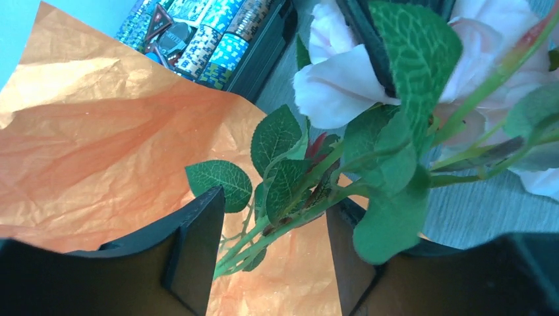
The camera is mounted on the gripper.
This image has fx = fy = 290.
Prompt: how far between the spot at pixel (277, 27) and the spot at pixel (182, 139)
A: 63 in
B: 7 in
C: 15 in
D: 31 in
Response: B

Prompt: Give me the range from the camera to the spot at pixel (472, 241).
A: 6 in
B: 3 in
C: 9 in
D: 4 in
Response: C

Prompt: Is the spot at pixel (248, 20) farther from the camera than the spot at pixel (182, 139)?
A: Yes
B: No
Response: A

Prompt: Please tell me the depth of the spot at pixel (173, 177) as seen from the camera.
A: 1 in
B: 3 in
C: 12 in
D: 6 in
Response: C

